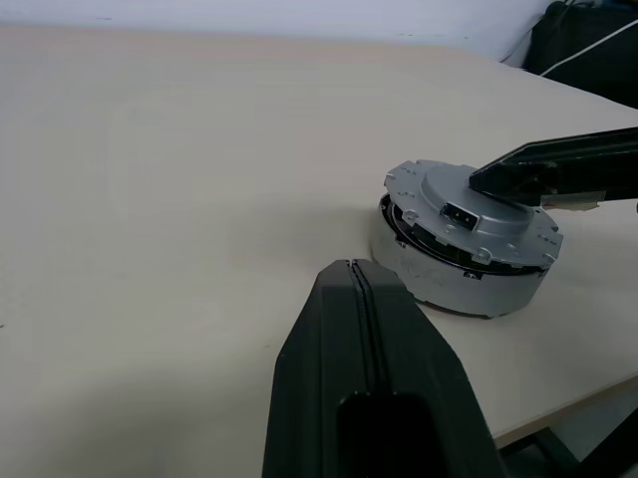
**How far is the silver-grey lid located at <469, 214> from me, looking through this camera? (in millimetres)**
About 176 mm.

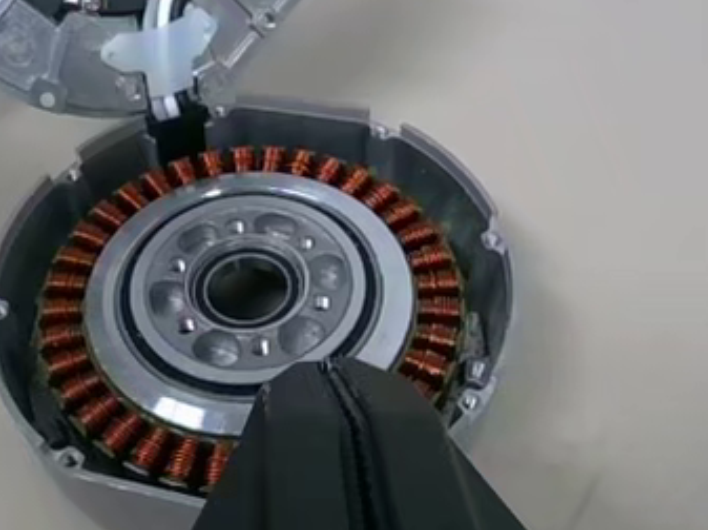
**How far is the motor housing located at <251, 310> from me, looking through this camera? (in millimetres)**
About 151 mm.

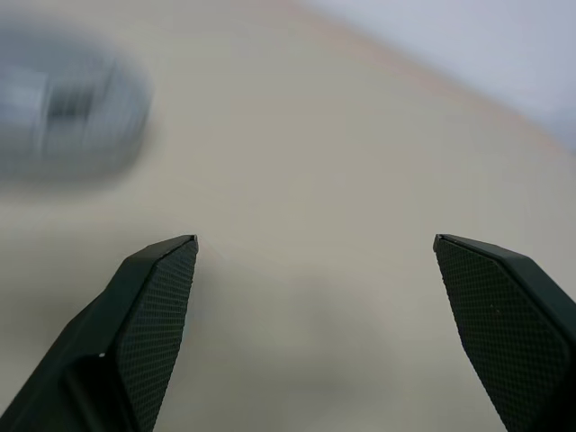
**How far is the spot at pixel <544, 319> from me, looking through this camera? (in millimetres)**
About 61 mm.

